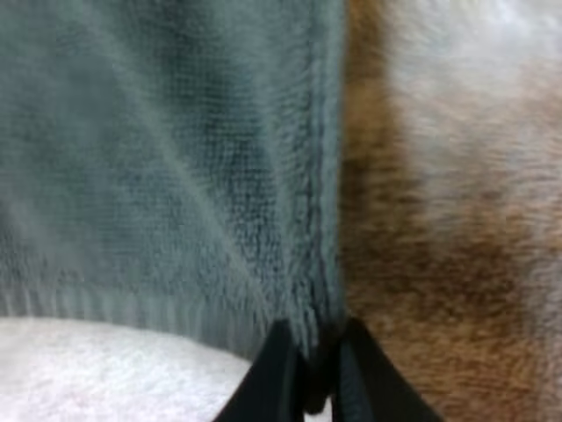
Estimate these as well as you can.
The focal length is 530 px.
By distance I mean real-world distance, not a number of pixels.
The point at (466, 334) and the point at (457, 361) are 0.7 cm apart.
From where the picture was taken, the point at (530, 21) is about 10.6 cm away.
The point at (457, 361) sits 11.8 cm from the camera.
The estimated depth of the point at (488, 325) from the camera is 11.5 cm.
Straight-line distance, the point at (504, 16) to the point at (401, 259): 5.4 cm.
